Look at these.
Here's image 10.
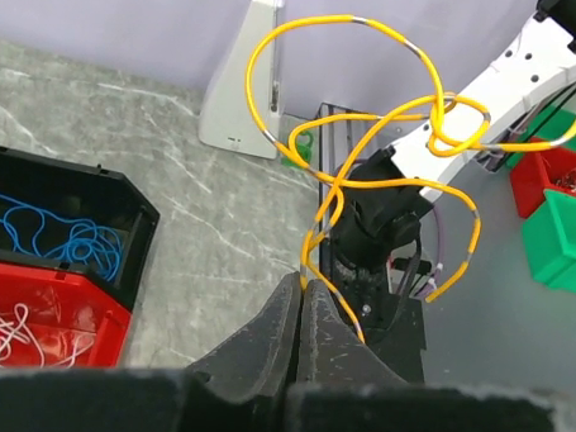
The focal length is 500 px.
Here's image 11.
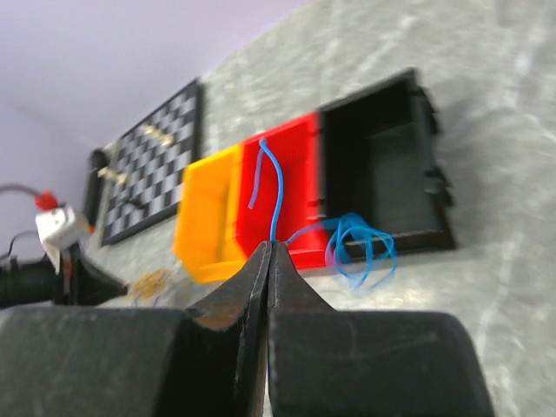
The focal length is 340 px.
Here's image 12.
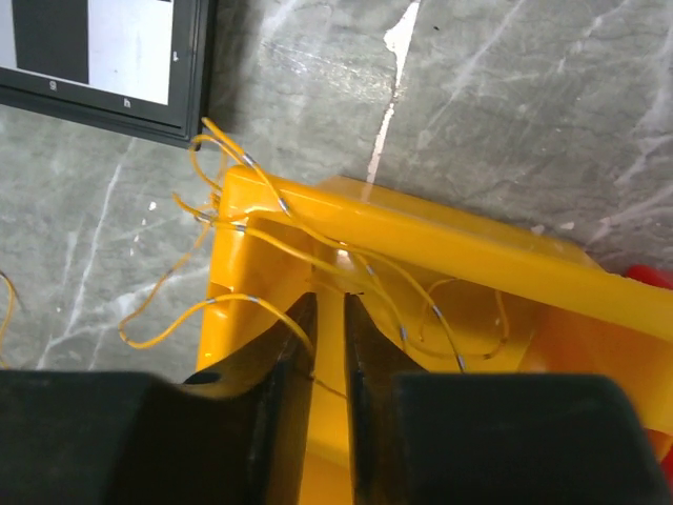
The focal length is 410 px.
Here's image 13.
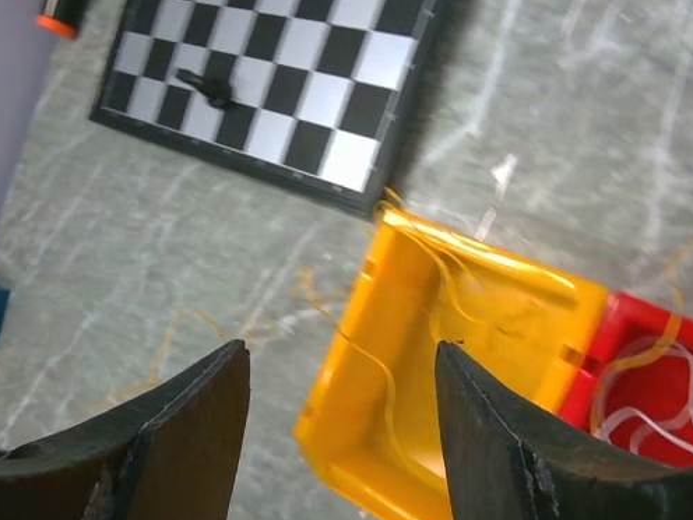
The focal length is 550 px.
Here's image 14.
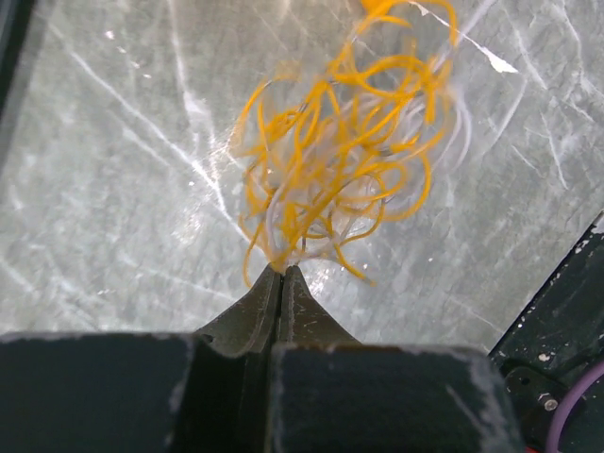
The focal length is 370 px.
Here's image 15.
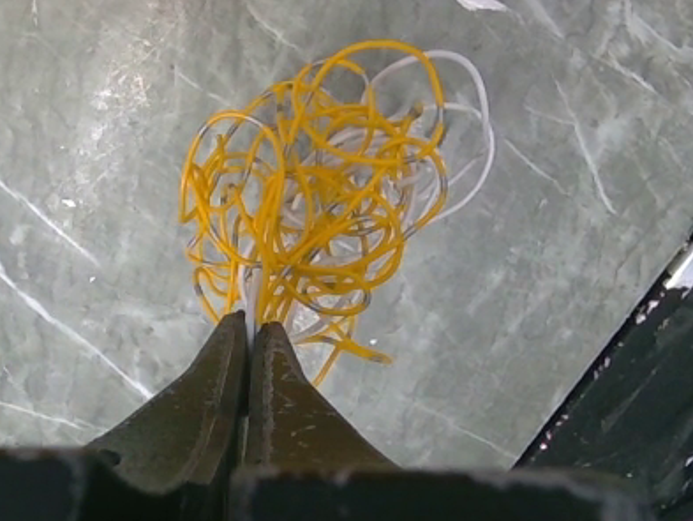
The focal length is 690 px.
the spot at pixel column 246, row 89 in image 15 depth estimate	8.9 in
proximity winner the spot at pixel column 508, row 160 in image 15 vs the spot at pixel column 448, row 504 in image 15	the spot at pixel column 448, row 504 in image 15
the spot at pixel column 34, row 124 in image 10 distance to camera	23.9 in
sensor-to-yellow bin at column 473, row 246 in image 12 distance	3.7 in
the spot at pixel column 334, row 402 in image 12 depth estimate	8.1 in
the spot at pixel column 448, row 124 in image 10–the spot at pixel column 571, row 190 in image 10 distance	14.1 in
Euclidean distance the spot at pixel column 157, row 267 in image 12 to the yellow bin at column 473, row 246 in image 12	6.7 in
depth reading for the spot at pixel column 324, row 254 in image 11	15.0 in
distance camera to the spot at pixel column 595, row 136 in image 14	9.0 in
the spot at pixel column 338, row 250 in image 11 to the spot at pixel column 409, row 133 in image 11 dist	6.5 in
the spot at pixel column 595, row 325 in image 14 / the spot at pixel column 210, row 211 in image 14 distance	11.1 in
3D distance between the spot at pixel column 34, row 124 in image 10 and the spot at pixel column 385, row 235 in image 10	16.9 in
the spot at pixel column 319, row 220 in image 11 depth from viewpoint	14.0 in
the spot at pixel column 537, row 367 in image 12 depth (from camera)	6.3 in
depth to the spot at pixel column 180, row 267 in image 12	8.1 in
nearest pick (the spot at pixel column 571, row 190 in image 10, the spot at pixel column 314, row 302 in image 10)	the spot at pixel column 314, row 302 in image 10
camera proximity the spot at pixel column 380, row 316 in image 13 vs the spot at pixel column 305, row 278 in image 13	the spot at pixel column 380, row 316 in image 13
